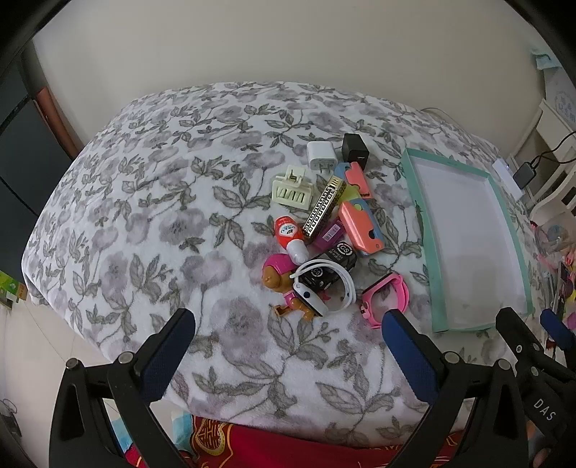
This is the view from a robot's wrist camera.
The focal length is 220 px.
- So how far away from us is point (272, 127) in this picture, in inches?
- 14.3 in
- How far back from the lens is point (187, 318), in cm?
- 9.7 cm
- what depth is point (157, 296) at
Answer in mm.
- 230 mm
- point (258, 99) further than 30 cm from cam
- yep
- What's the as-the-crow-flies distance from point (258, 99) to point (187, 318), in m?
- 0.489 m
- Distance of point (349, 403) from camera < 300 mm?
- yep
